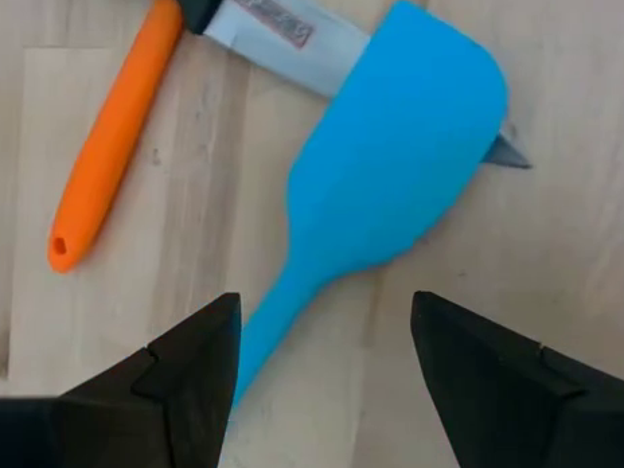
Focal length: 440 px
Prompt: need distance the orange spatula at (113, 125) to the blue spatula at (390, 151)
(in centimetres)
Response: Approx. 8.5 cm.

Prompt: need distance point (15, 358) to point (527, 42)
(in centimetres)
Response: Approx. 20.4 cm.

Prompt: need distance point (49, 270) to point (410, 71)
(in centimetres)
Response: Approx. 14.3 cm.

Prompt: need distance point (340, 429) to point (496, 28)
(in centimetres)
Response: Approx. 11.5 cm.

Prompt: Say the depth of point (496, 28). (in centimetres)
Response: Approx. 10.9 cm.

